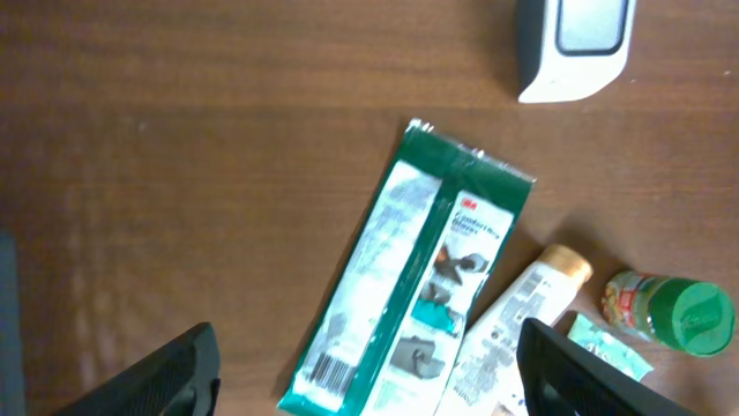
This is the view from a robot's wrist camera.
What is the distance between the surface at (559, 245) and the surface at (579, 266), measured point to point (cm)?
2.7
The surface at (427, 80) — depth (cm)?
40.1
How far off is the surface at (222, 361) from whoever took this picture (cm)?
34.8
Would you say the surface at (359, 393) sits under 64 centimeters away from the camera? (Y/N)
Y
From this vantage point, how far off is the surface at (579, 266) (cm)?
35.7
Assess if the surface at (719, 95) is at a larger distance from the camera than the surface at (559, 245). (Y/N)
Y
From the surface at (427, 80), how far is the surface at (719, 95) (cm)?
37.6
